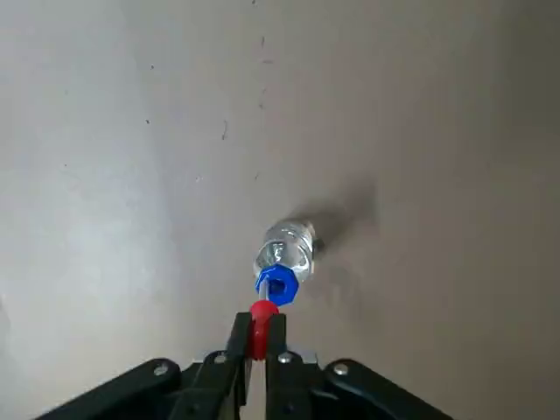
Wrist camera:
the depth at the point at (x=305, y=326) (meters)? I'd estimate 0.411 m.
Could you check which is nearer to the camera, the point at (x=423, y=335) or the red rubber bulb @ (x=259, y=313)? The red rubber bulb @ (x=259, y=313).
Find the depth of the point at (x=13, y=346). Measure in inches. Depth: 18.4 in.
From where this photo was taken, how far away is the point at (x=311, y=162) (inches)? Looks like 14.0 in.
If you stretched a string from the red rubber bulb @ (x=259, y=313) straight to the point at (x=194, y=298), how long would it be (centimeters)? Just about 28.1 cm.
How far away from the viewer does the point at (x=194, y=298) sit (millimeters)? Maybe 415 mm.
